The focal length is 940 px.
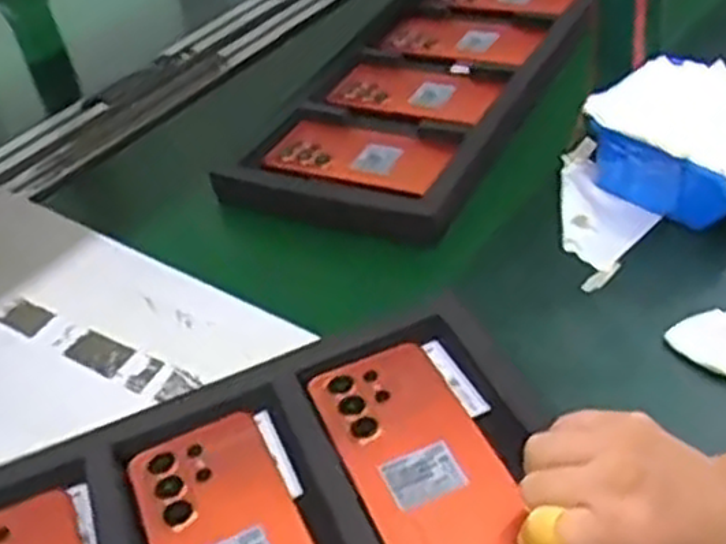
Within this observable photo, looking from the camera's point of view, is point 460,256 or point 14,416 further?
point 460,256

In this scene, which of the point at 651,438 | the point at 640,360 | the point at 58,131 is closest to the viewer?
the point at 651,438

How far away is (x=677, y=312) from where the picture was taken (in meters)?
0.635

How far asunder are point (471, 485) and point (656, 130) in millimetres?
321

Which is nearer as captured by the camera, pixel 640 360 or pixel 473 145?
pixel 640 360

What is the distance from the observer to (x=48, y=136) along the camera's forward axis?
0.930 metres

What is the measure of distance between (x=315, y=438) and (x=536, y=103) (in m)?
0.378

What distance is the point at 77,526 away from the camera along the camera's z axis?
51.6cm

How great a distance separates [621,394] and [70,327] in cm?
38.4

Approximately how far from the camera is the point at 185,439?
1.809 ft

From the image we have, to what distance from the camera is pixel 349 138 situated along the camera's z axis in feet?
2.757

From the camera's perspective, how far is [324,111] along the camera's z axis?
0.874 meters

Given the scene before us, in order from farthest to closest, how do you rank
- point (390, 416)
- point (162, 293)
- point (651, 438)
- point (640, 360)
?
1. point (162, 293)
2. point (640, 360)
3. point (390, 416)
4. point (651, 438)

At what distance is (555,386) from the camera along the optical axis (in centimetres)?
58.9

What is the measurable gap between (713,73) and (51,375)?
0.540m

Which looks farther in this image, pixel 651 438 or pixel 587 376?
pixel 587 376

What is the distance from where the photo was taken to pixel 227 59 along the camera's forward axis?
99.9 cm

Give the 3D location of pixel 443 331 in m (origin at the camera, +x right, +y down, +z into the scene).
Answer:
(0.051, 0.038, 0.593)

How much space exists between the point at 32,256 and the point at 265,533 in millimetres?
355

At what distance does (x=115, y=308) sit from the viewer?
27.01 inches

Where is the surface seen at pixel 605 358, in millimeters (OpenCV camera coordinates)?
(160, 57, 614)

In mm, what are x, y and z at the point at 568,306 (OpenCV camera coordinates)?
(145, 25, 656)

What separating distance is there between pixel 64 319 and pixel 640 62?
481 millimetres
